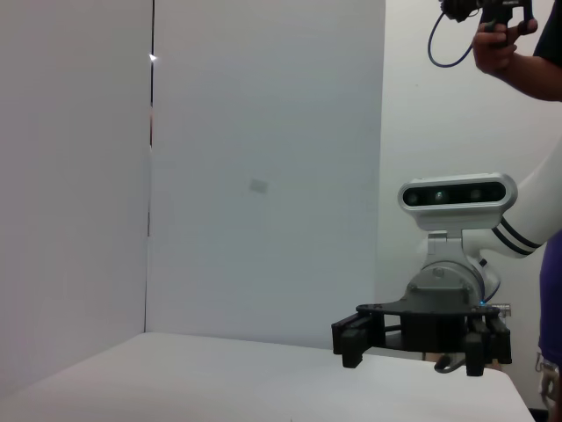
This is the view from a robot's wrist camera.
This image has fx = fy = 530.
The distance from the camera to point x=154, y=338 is 85 centimeters.
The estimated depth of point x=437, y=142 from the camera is 159 centimeters.
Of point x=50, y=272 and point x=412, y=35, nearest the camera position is point x=50, y=272.
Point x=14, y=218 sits 60 centimeters from the camera.
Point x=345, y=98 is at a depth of 80 centimeters.
